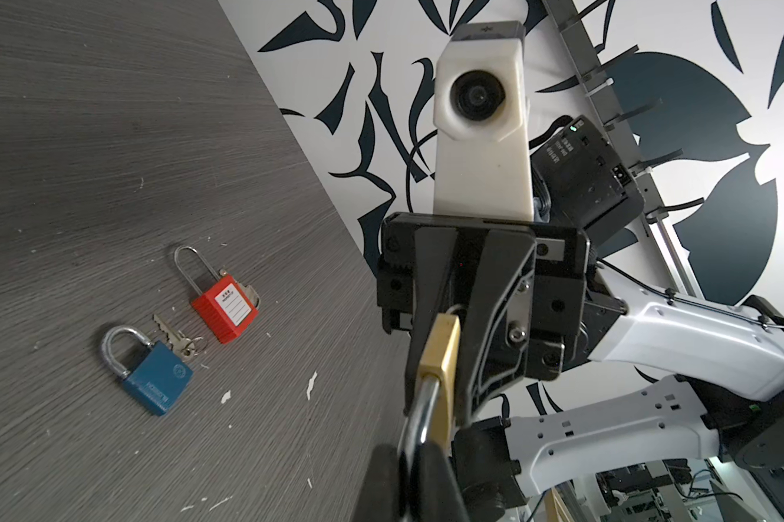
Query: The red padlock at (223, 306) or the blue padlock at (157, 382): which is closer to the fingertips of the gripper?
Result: the blue padlock
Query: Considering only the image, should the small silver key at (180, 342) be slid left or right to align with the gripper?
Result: right
